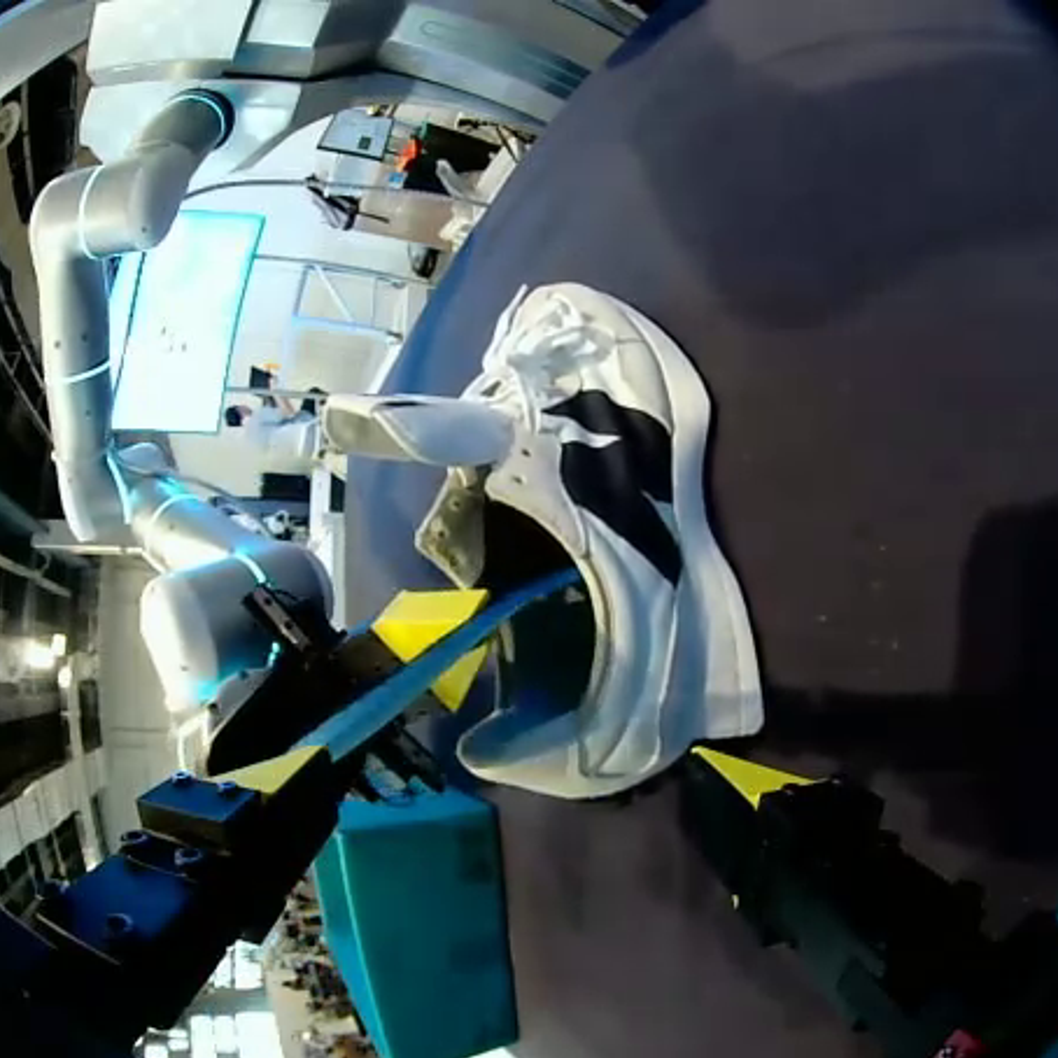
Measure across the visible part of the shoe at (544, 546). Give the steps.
Physical size ≈ 12.2 cm
Opposite edges: (443, 568), (705, 512)
Size in the image = √((705 − 443)² + (568 − 512)²) = 268 px
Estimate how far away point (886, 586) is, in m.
0.144
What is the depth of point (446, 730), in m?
0.497
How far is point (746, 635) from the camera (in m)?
0.194
